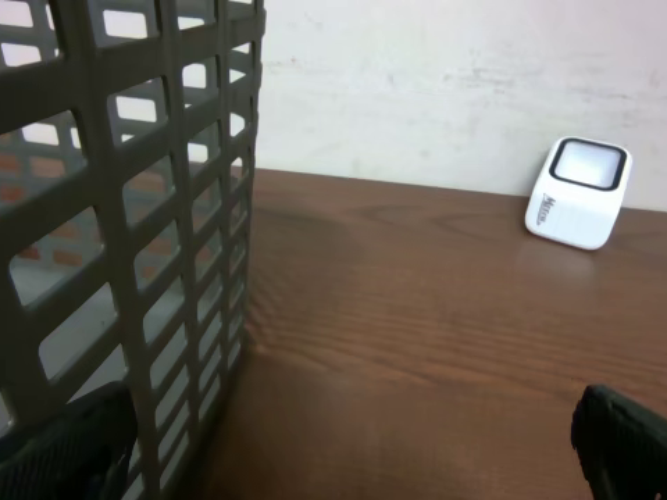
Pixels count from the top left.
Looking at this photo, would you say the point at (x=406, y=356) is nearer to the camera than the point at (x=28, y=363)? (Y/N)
N
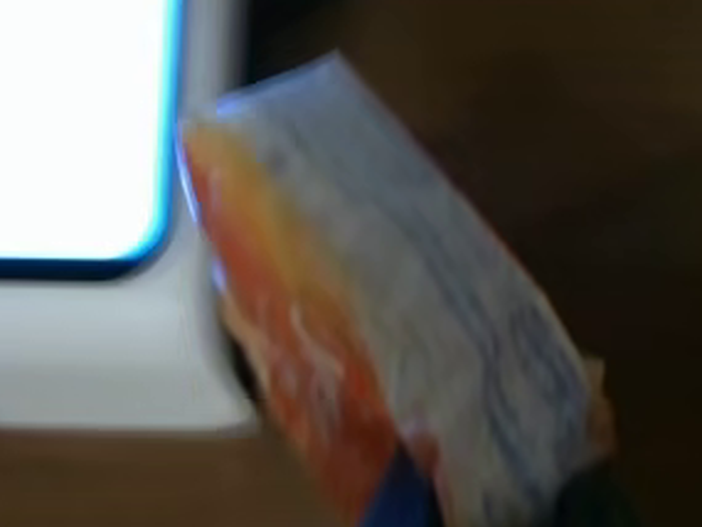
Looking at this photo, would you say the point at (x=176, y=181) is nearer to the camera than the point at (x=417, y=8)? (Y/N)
Y
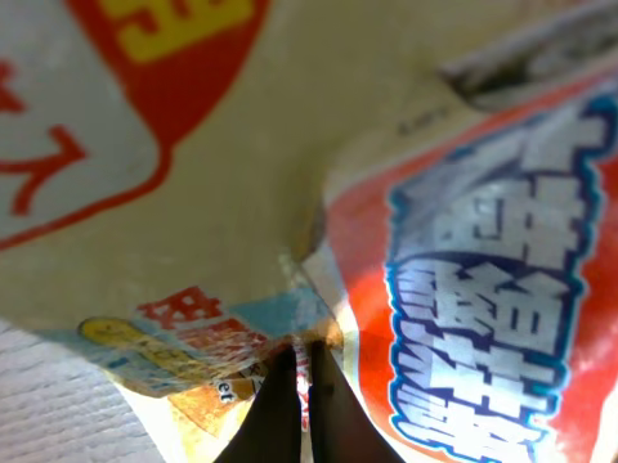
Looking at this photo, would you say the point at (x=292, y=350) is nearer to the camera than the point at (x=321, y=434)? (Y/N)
N
